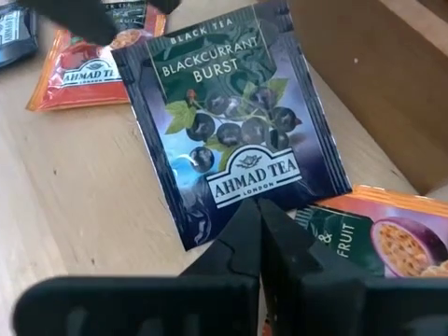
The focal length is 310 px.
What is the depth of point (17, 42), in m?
0.170
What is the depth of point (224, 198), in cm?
10.8
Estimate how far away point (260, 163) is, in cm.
10.8
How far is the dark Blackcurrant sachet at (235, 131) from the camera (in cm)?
11.2
